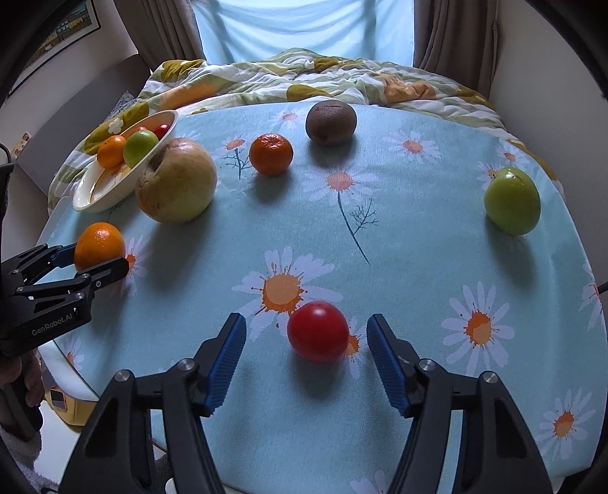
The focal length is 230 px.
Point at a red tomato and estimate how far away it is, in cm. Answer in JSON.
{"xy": [317, 328], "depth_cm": 10.9}
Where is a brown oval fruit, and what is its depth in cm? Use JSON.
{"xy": [330, 121], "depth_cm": 18.4}
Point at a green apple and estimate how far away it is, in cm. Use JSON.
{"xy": [142, 141], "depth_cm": 20.1}
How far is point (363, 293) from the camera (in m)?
0.140
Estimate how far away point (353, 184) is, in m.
0.183
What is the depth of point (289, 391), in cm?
11.7
